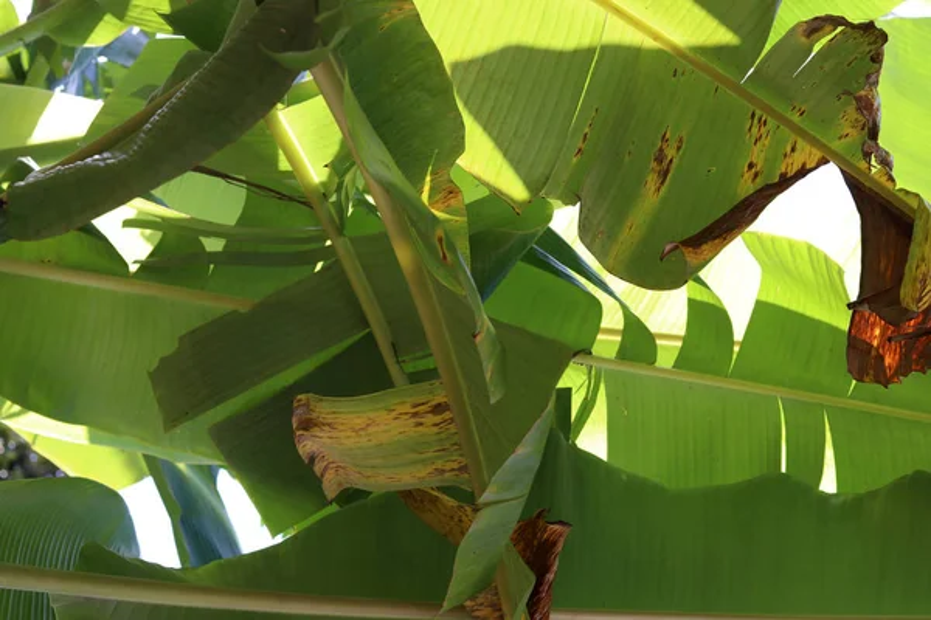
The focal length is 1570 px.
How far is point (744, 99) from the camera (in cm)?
260.8
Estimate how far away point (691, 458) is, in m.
3.180
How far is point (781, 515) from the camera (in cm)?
286.0
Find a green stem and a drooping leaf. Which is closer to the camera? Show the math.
Green stem: pixel (413, 279), depth ≈ 248.6 cm
Drooping leaf: pixel (280, 338), depth ≈ 275.8 cm
Compare the depths: 248.6 < 275.8
Answer: green stem
